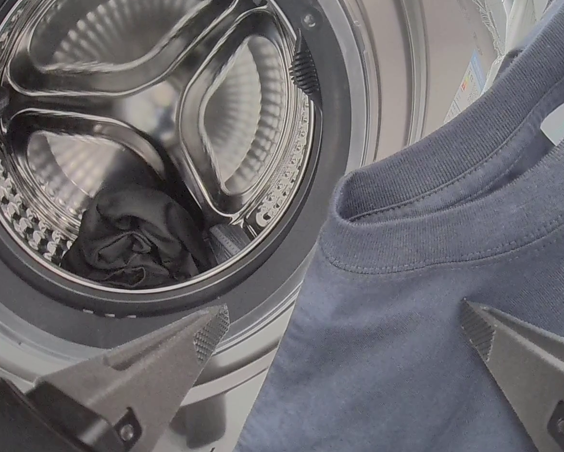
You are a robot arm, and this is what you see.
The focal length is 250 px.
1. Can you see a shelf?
no
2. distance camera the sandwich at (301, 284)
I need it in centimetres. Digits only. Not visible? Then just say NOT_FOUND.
NOT_FOUND
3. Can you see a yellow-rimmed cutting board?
no
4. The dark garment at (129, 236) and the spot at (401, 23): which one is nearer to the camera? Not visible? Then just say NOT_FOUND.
spot at (401, 23)
